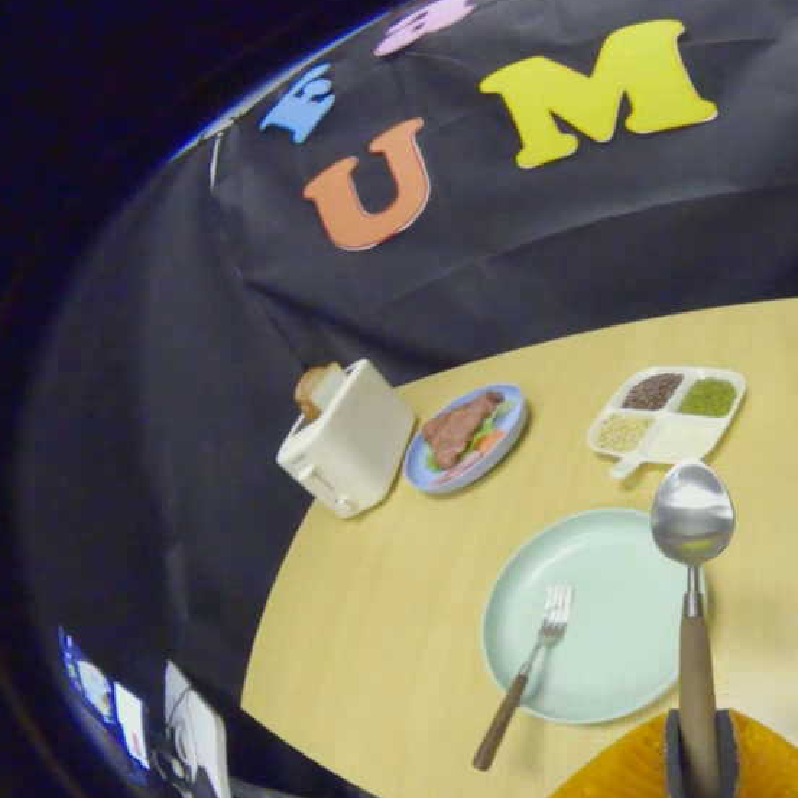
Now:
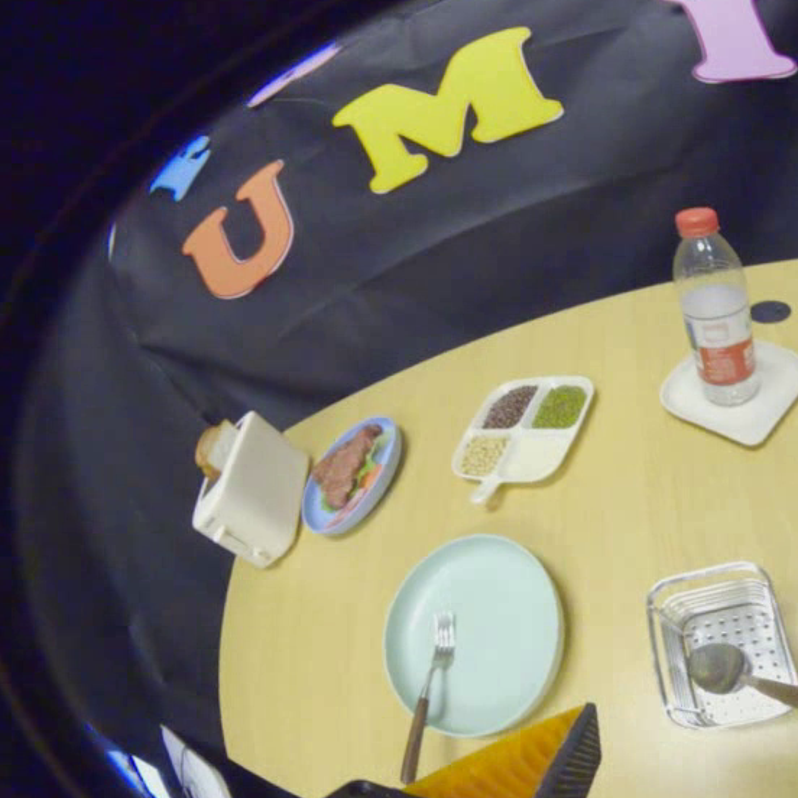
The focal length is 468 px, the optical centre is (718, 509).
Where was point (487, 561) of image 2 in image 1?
[618, 539]
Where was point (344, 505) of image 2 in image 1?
[454, 465]
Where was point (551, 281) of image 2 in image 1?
[694, 280]
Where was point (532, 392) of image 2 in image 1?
[678, 380]
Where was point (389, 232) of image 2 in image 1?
[529, 207]
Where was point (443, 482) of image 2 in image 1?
[573, 454]
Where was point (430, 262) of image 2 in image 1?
[571, 243]
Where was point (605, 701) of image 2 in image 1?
[736, 698]
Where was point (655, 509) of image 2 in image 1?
out of view
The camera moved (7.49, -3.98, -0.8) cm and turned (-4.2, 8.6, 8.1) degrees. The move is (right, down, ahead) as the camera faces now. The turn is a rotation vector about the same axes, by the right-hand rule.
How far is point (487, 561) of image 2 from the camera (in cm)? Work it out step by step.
Same point in image 1: (618, 539)
Lens distortion: too large to triangulate
Depth by eye ~ 40.3 cm
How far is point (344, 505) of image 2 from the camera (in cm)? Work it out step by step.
Same point in image 1: (454, 465)
Lens distortion: too large to triangulate
Depth by eye ~ 47.4 cm
